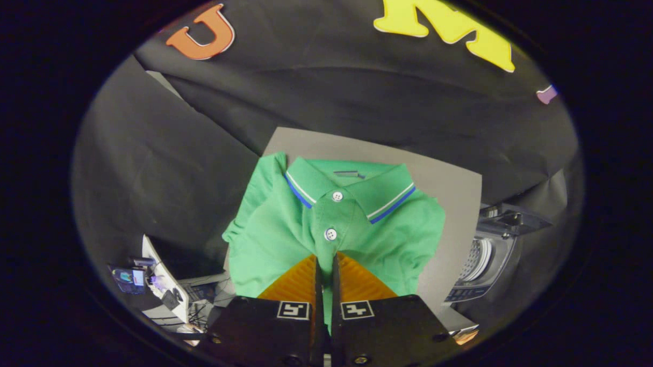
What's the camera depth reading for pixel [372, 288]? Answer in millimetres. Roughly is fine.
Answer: 84 mm
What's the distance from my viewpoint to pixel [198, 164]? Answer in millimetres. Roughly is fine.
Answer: 818 mm
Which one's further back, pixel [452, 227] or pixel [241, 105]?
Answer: pixel [241, 105]
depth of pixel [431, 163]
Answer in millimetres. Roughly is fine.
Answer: 215 mm
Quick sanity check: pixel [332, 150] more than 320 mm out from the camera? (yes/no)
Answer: no
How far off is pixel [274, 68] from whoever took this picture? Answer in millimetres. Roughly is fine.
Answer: 421 mm
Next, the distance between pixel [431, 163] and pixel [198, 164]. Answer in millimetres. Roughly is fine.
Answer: 1104 mm
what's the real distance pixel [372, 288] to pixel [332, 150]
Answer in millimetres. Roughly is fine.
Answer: 211 mm
